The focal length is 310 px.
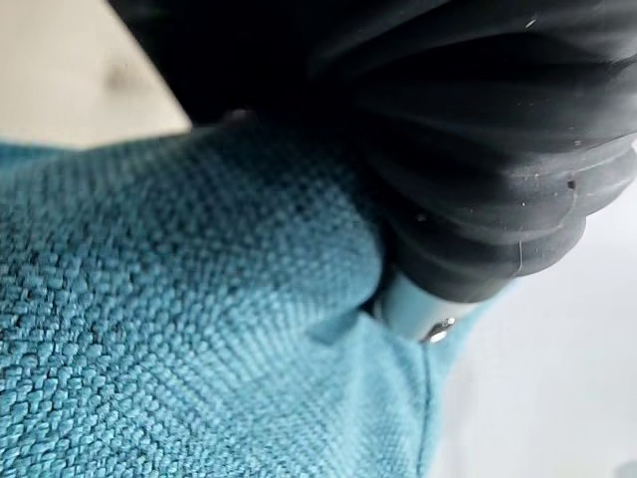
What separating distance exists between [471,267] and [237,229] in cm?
4.6

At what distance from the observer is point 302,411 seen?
2.98 inches

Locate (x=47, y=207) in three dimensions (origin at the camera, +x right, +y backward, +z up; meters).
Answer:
(-0.051, -0.057, 0.009)

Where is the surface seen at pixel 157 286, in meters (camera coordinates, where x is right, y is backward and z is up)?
(-0.031, -0.058, -0.005)

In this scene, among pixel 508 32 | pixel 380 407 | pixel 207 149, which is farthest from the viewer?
pixel 380 407

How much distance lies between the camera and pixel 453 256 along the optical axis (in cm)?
6.0

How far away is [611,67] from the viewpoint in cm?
4.5

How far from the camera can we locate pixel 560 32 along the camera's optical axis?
4.2 cm

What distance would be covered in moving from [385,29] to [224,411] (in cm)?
7.8

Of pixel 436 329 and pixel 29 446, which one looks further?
pixel 436 329

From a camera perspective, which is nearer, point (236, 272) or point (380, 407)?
point (236, 272)

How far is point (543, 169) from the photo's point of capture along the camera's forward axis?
0.055 meters

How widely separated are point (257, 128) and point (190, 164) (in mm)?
16

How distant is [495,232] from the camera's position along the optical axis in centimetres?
5.8

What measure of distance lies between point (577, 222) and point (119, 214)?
0.290ft

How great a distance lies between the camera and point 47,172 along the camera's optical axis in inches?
2.43

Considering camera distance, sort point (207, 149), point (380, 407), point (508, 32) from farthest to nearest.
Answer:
point (380, 407)
point (207, 149)
point (508, 32)

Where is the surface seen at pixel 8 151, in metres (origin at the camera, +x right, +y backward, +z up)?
(-0.074, -0.072, 0.024)

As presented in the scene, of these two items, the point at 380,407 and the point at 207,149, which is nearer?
the point at 207,149

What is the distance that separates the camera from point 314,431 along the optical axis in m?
0.078

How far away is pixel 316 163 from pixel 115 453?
7.1 cm

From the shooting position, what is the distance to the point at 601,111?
0.154 feet

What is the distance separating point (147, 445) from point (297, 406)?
0.032 metres
